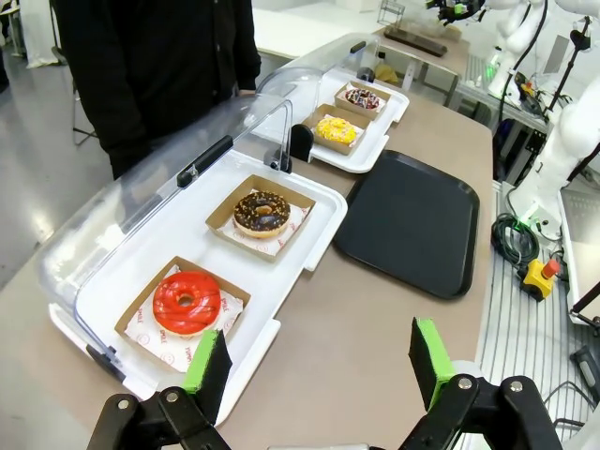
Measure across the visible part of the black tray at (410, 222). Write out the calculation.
Physical size: about 26.7 cm
Opposite edges: (348, 193), (475, 250)
Size in the image = sqrt((475 - 348)^2 + (250 - 193)^2) = 139 px
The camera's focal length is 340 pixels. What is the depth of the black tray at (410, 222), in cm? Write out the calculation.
Distance = focal length * physical size / size in the image = 340 * 26.7 / 139 = 65.3 cm
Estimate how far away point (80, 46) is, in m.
0.368
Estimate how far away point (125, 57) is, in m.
0.453
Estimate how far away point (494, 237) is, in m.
0.696
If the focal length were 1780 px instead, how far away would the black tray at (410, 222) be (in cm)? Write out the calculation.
Distance = focal length * physical size / size in the image = 1780 * 26.7 / 139 = 341.9 cm
